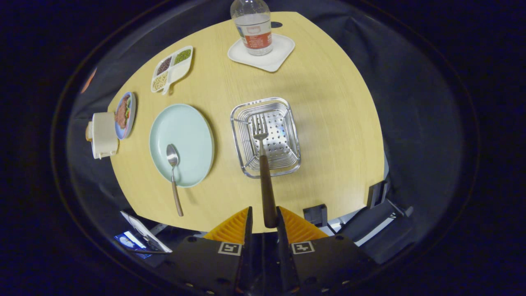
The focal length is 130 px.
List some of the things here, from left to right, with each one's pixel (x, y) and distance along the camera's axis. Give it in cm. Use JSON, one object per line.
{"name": "spoon with brown handle", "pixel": [172, 157], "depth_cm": 25.8}
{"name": "white divided tray", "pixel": [176, 72], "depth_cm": 22.5}
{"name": "light green plate", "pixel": [183, 126], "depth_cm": 25.2}
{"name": "silver metal basket", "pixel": [282, 147], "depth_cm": 24.4}

